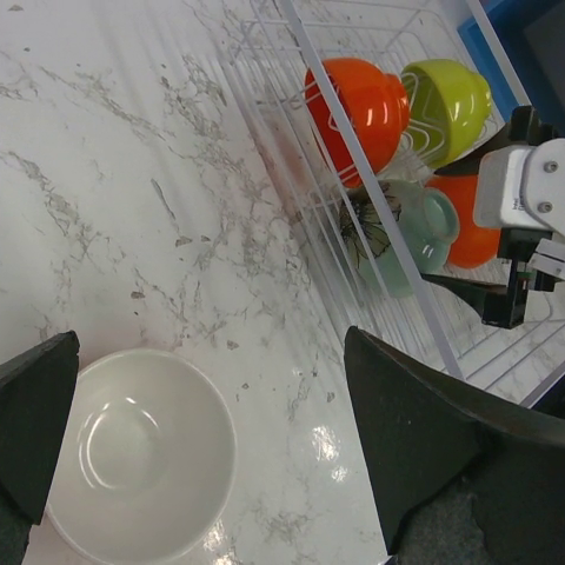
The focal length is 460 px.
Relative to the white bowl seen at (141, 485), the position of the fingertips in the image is higher.
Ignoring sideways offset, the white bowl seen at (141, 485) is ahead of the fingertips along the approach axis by 1.0 cm.
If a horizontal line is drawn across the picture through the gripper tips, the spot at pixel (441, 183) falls above it.
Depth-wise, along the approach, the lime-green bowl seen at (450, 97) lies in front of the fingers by 32.7 cm.
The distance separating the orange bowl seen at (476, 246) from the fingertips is 44.0 cm.
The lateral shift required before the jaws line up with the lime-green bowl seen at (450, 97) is 22.3 cm right.
